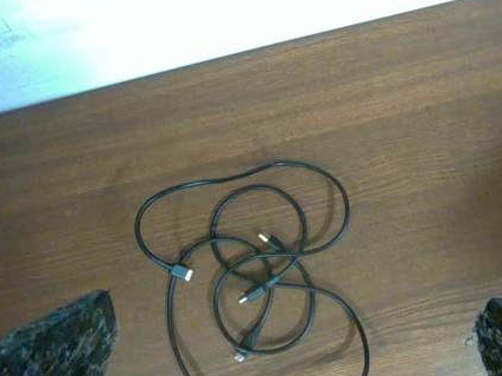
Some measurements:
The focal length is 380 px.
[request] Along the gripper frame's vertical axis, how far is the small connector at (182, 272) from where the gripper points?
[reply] Down 23.7 cm.
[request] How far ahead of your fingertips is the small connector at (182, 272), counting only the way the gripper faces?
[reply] 30.1 cm.
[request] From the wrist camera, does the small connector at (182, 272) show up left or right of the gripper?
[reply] Left.
